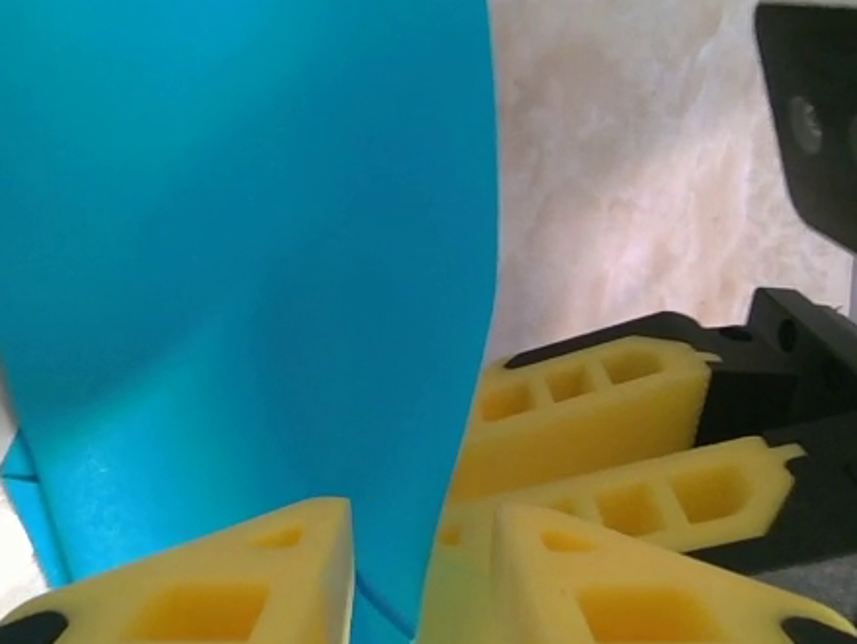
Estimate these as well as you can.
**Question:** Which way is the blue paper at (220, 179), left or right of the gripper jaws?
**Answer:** Looks like left.

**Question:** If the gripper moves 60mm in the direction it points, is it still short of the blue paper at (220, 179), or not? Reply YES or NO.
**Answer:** NO

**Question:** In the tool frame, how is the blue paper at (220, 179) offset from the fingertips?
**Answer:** You'd move 32mm to the left, 30mm up and 44mm forward.

